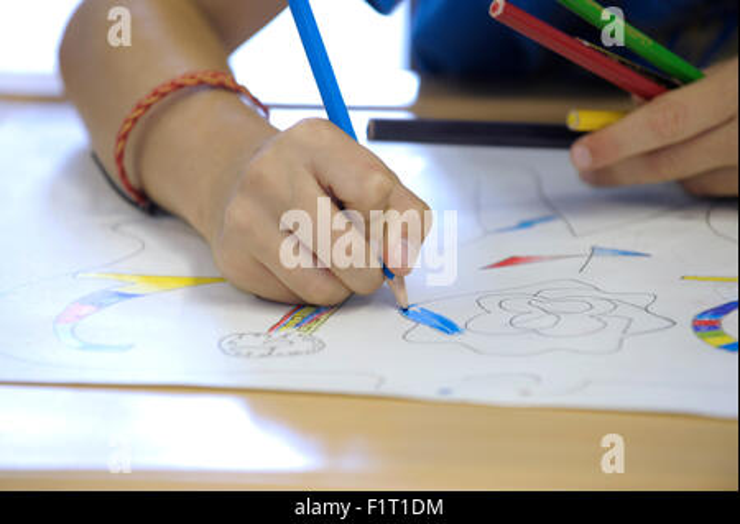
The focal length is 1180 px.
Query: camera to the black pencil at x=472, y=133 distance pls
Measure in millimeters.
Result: 458
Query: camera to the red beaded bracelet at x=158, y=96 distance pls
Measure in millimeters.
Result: 427
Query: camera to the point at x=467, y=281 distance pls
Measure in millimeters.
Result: 376
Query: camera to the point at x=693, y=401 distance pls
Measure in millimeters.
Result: 301
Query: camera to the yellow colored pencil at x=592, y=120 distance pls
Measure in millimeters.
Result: 454
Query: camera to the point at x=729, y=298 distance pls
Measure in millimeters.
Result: 352
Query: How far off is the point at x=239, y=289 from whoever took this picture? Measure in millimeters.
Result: 378
